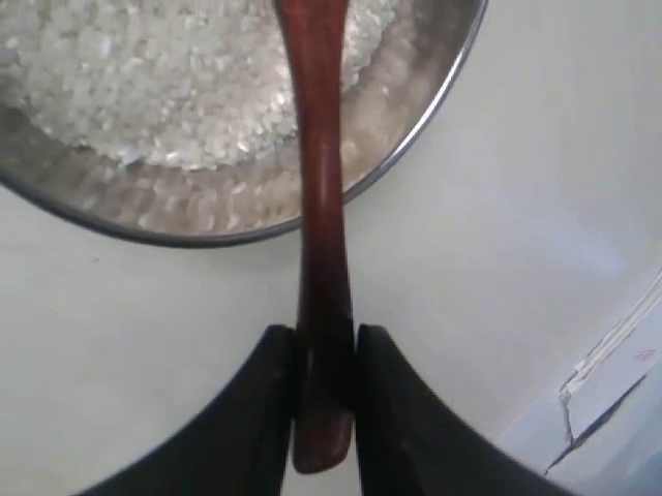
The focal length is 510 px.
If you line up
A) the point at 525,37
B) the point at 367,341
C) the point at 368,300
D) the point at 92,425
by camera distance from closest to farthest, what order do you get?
the point at 367,341
the point at 92,425
the point at 525,37
the point at 368,300

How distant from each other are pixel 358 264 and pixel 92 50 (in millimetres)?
174

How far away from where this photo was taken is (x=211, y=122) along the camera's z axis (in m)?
0.143

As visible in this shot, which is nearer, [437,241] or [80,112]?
[80,112]

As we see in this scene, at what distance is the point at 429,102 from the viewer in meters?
0.151

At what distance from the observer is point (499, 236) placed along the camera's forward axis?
1.058ft

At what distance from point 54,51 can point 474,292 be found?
0.286 metres

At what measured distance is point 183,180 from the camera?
0.151 meters

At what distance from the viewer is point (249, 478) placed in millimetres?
62

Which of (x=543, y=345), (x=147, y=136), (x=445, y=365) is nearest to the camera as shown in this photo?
(x=147, y=136)

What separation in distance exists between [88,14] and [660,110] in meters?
0.371

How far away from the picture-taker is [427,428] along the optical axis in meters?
0.076

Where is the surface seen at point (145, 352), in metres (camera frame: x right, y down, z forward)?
(-0.079, 0.054, 0.220)

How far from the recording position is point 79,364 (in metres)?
0.206

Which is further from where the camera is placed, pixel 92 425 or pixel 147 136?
pixel 92 425

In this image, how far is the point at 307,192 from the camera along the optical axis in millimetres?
102

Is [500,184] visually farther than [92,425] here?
Yes

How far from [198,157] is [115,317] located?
3.67 inches

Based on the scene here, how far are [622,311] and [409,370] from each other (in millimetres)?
478

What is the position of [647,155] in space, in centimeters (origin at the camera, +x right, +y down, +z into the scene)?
(23.1, -5.2, 37.4)

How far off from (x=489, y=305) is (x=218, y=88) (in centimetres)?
27.5

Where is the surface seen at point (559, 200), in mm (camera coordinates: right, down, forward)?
(153, -17, 341)

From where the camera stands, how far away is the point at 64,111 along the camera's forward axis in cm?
12.1
